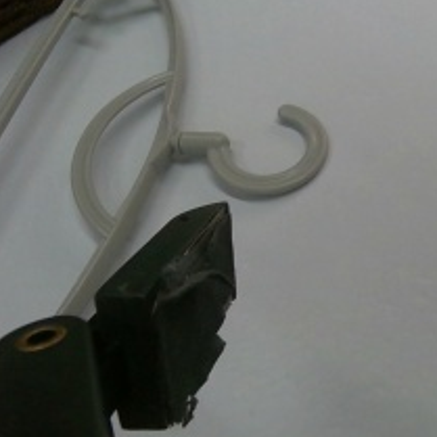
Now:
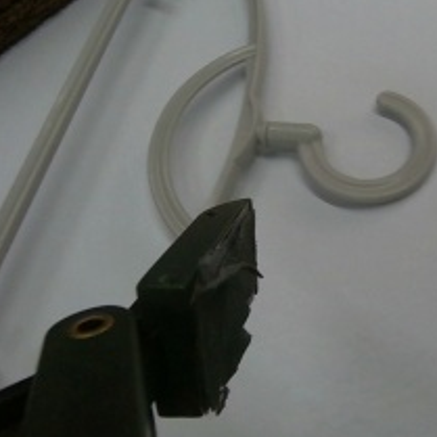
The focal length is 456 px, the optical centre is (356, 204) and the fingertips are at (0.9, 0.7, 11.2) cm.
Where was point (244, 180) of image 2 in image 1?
[160, 183]
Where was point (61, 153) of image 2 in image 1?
out of view
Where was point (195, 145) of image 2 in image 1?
[117, 156]
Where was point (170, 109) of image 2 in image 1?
[92, 128]
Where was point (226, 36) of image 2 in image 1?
[149, 66]
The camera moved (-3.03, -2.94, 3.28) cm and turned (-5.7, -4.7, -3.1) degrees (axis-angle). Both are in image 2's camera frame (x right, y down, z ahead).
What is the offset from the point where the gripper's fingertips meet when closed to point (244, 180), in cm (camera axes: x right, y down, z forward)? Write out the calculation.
Match in image 1: (160, 183)
Lens distortion: small
Without the rotation = (160, 183) rotated by (5.7, 4.7, 3.1) degrees = (204, 129)
Disparity in y = 129 - 180 = -51 px
Pixels from centre = 129 - 204 = -75 px
Depth = (focal length · move down - pixels from centre · move ahead) / disparity = (456 · (-2.94) - (-75) · 3.28) / (-51) = (-1340.64 - (-246)) / (-51) = -1094.64 / (-51) = 21.5 cm
Right of the camera = (x - centre x) · depth / focal length = (244 - 356) · 21.5 / 456 = -5.3 cm
Down from the camera = (y - centre y) · depth / focal length = (180 - 204) · 21.5 / 456 = -1.1 cm
From the fingertips = (right, down, depth) - fingertips = (-5.3, -1.1, 21.5) - (0.9, 0.7, 11.2) = (-6.2, -1.8, 10.3) cm
Between the fingers? no
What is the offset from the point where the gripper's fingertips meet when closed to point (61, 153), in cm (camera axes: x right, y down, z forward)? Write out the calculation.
Match in image 1: out of view, so can't triangulate
Depth ≈ 23.6 cm
Right of the camera = (x - centre x) · depth / focal length = (61 - 356) · 23.6 / 456 = -15.3 cm
Down from the camera = (y - centre y) · depth / focal length = (153 - 204) · 23.6 / 456 = -2.6 cm
From the fingertips = (right, down, depth) - fingertips = (-15.3, -2.6, 23.6) - (0.9, 0.7, 11.2) = (-16.2, -3.3, 12.4) cm
Between the fingers? no
